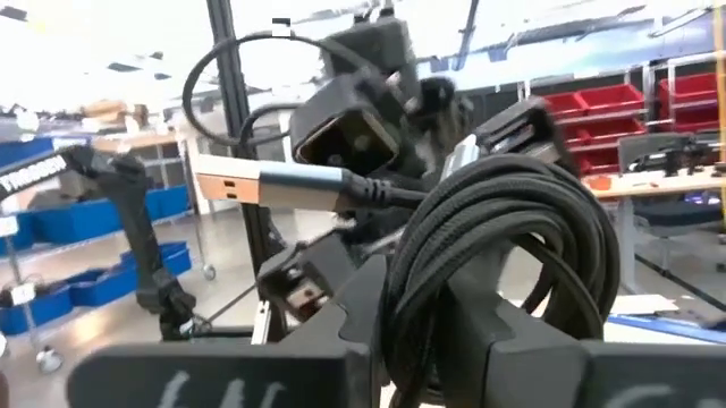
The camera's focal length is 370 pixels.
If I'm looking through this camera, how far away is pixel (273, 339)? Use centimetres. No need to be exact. 68cm.
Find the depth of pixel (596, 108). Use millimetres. 3284mm.
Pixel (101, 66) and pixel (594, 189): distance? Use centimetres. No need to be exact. 454cm.
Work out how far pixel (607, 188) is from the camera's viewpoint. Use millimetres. 2045mm.
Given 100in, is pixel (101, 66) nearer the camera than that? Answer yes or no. No.
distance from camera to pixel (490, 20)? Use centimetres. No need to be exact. 414cm.
